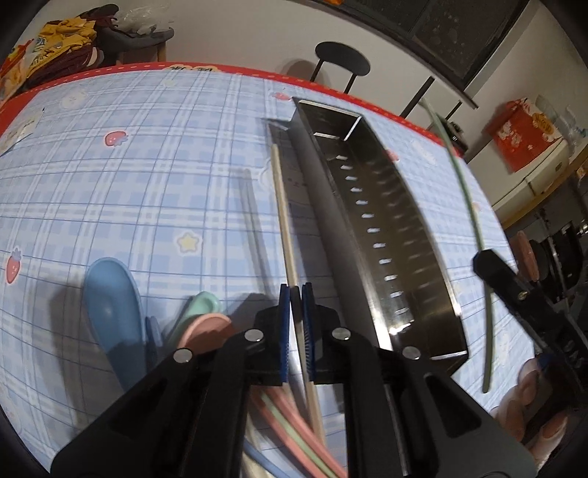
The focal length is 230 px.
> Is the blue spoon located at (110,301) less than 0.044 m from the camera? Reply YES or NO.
NO.
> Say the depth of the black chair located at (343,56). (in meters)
The black chair located at (343,56) sits about 0.705 m away.
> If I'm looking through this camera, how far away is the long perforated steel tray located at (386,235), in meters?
It's about 0.209 m away.
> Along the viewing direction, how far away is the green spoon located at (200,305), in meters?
Around 0.110 m.
